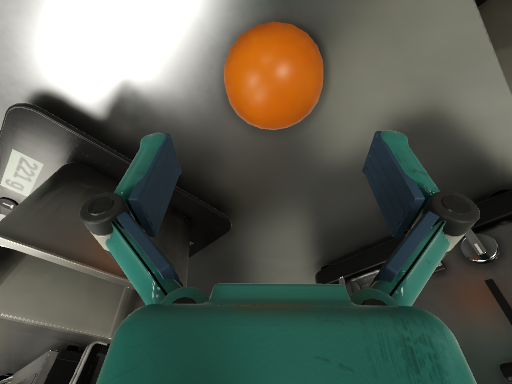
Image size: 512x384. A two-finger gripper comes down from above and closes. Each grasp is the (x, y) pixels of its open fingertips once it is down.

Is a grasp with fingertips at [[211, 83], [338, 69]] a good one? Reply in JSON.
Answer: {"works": true}

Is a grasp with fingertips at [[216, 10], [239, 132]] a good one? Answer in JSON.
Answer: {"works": false, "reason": "slips"}

